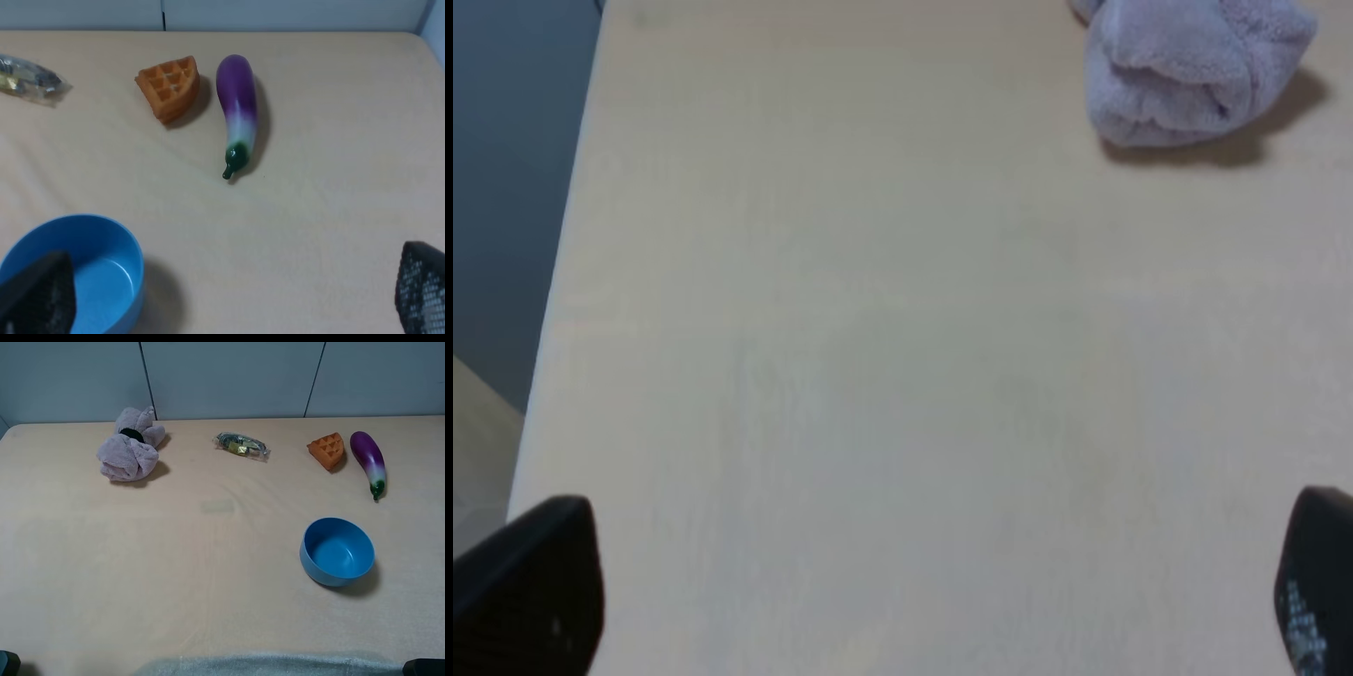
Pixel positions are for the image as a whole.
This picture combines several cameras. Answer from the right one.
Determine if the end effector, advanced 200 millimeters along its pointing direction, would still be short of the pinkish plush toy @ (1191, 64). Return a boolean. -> true
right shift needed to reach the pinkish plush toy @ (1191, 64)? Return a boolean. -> true
